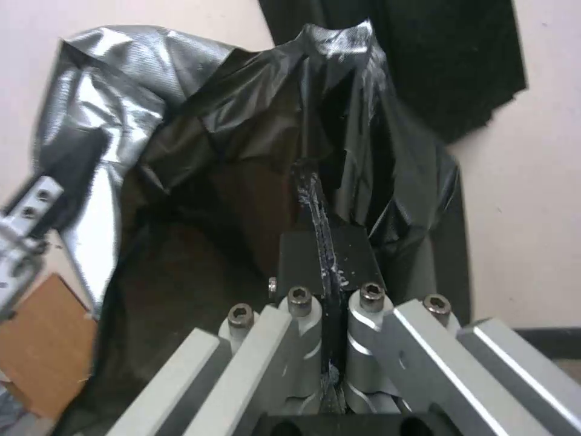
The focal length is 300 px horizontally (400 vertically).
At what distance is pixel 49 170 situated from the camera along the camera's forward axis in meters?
0.161

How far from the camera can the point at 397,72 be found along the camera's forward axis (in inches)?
15.21

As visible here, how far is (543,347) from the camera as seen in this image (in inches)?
20.58

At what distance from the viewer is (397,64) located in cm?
38.3

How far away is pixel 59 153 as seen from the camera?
16.3cm

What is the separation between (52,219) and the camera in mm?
161

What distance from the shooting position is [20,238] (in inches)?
5.74

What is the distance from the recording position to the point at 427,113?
40.3cm
